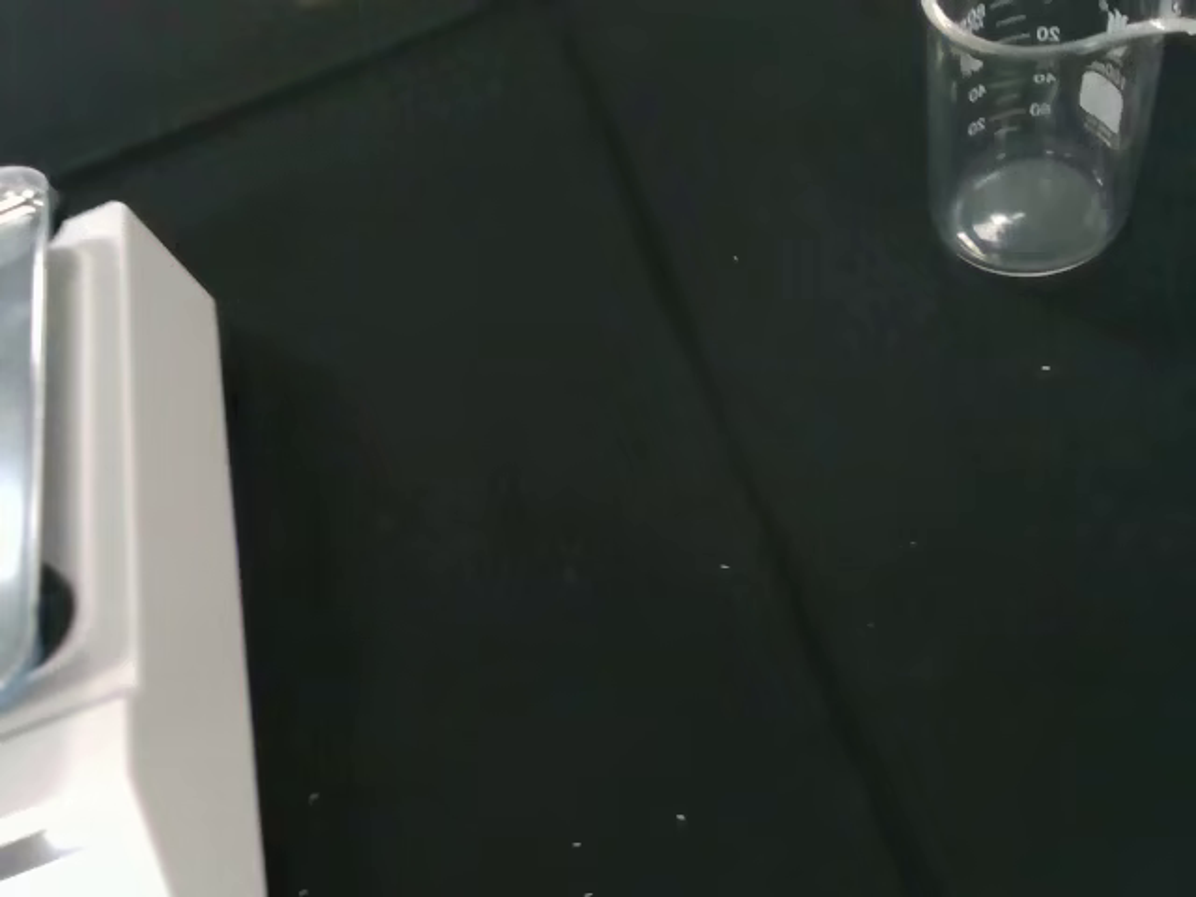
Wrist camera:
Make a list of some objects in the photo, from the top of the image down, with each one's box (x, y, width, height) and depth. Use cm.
1. clear glass beaker: [923, 0, 269, 277], 25.7 cm
2. white digital scale: [0, 168, 265, 729], 23.1 cm

